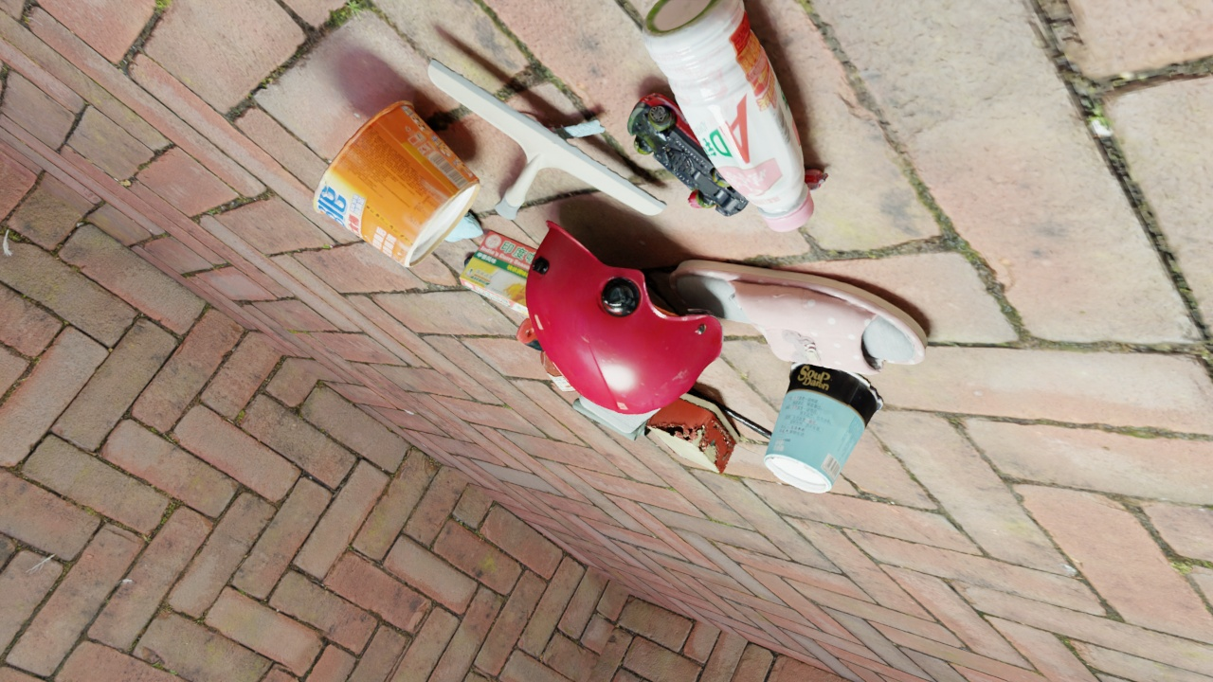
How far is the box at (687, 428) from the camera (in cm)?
124.0
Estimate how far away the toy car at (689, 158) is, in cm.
70.3
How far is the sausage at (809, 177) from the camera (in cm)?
73.2
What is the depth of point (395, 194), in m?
0.851
